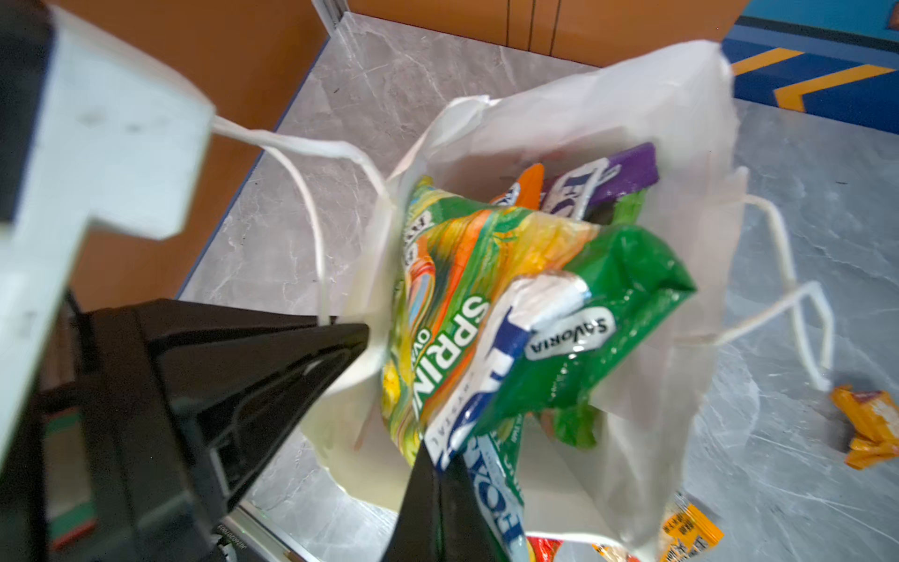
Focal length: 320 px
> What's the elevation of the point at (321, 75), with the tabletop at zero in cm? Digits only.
0.0
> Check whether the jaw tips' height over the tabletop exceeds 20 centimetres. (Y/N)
Y
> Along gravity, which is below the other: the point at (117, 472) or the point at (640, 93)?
point at (640, 93)
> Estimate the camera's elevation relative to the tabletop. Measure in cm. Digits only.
40.6
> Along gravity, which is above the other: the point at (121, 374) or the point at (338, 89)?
point at (121, 374)
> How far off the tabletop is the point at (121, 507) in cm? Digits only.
34.4
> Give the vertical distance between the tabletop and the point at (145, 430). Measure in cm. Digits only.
33.8
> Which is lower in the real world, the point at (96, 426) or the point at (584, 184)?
point at (584, 184)
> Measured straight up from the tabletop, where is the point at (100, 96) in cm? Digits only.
38.0
